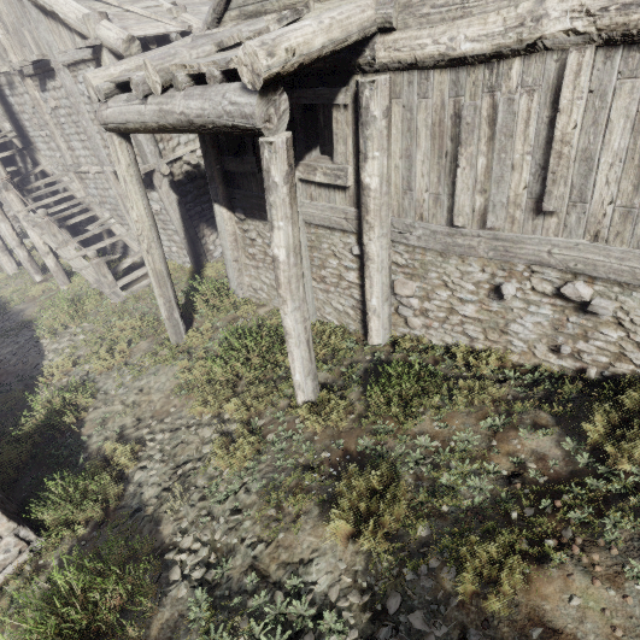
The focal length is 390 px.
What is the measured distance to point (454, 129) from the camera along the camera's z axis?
522 centimetres

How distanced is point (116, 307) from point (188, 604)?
10.4 meters

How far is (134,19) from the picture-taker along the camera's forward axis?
1062 centimetres

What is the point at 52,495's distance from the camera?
620 cm

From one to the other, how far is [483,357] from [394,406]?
66.8 inches

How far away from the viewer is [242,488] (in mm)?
5744

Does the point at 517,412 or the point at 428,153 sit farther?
the point at 428,153

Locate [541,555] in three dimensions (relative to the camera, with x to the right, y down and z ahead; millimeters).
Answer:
(2145, 2272, 3540)

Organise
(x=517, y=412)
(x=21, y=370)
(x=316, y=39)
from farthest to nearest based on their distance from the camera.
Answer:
1. (x=21, y=370)
2. (x=517, y=412)
3. (x=316, y=39)

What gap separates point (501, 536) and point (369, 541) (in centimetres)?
140

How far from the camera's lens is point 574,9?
3.79 metres

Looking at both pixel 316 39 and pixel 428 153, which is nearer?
pixel 316 39

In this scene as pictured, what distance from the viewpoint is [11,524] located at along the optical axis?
5748 mm

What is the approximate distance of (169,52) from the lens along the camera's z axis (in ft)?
18.9

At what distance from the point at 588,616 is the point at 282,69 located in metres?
6.03

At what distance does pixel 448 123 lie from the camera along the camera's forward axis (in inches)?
207

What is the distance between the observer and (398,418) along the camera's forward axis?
587 cm

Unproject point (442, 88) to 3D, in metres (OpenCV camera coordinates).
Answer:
(1.65, -3.07, 5.13)

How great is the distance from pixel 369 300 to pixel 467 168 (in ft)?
9.42

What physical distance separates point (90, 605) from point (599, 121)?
7802 millimetres

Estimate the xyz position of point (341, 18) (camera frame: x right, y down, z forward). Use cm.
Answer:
(28, -372, 487)

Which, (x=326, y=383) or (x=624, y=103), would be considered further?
(x=326, y=383)

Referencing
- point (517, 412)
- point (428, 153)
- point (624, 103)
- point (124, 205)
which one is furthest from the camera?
point (124, 205)
